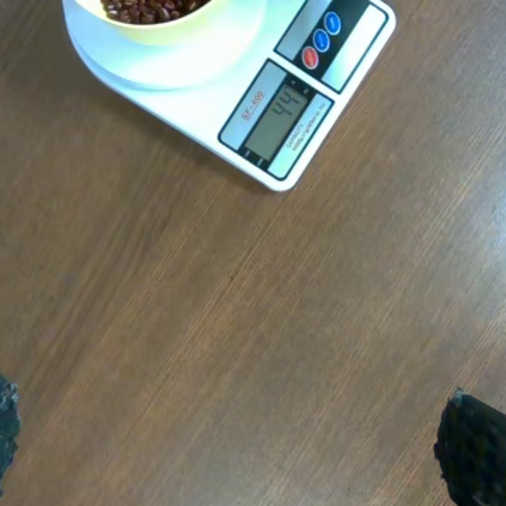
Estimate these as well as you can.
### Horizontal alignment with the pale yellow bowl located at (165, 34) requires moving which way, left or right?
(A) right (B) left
(B) left

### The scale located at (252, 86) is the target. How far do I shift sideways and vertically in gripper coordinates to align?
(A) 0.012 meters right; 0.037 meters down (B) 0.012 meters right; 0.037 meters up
(B) 0.012 meters right; 0.037 meters up

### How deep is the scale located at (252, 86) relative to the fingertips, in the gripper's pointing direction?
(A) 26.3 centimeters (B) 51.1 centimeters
(A) 26.3 centimeters

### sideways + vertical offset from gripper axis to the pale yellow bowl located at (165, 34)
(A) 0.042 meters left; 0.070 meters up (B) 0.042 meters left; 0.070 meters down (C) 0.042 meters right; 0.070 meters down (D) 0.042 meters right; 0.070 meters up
(A) 0.042 meters left; 0.070 meters up

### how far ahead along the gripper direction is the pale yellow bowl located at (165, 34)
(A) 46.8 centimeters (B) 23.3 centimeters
(B) 23.3 centimeters

